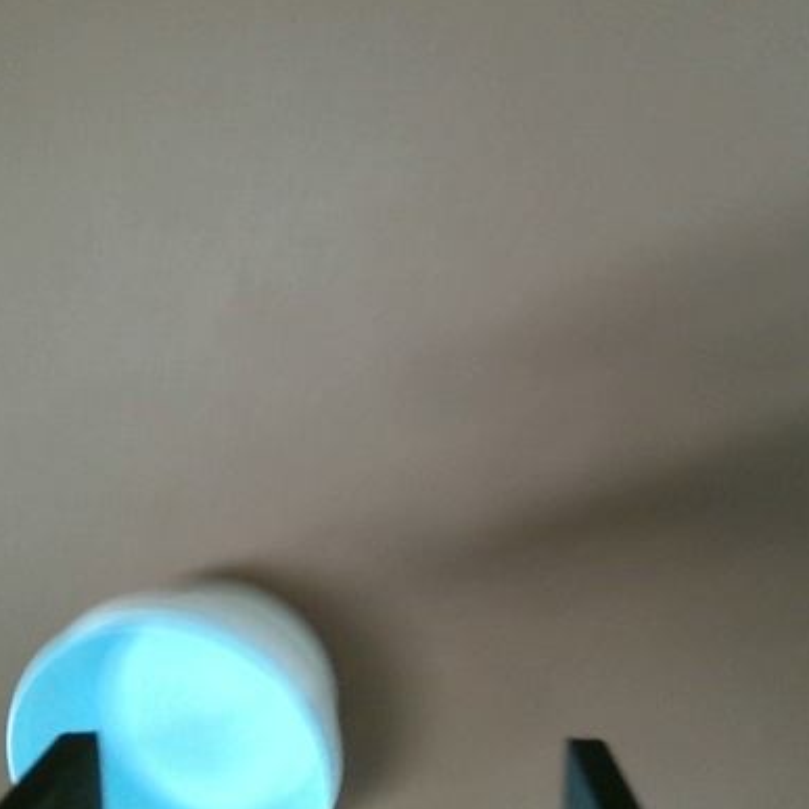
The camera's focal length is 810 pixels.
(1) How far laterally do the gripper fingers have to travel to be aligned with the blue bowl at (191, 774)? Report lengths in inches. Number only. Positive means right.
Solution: -2.6
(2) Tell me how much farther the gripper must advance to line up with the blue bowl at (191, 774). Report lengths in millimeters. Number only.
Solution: 138
